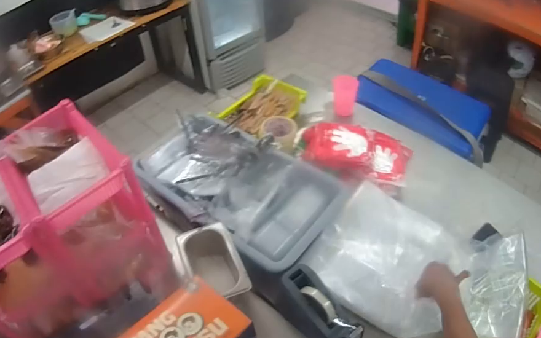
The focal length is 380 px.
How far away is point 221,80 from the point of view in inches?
94.47

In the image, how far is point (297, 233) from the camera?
79.7 cm

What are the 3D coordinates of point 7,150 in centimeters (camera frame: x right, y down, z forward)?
(-48.8, -3.0, 58.5)

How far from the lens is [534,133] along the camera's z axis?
1862 mm

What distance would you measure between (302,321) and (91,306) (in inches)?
16.26

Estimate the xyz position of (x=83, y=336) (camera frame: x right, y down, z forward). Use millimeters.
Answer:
(-347, 334, 618)

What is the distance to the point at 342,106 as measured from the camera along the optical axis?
1.154m

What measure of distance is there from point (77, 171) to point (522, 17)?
2449mm

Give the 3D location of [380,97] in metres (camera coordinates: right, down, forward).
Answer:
(0.361, -0.226, 1.184)

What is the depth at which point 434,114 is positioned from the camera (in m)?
1.157

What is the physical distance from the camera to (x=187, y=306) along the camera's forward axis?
1.533ft

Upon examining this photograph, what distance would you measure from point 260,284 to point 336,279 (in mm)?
158

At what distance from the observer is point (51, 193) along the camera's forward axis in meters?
0.558

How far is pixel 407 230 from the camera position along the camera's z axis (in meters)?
0.844

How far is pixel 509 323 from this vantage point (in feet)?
2.096
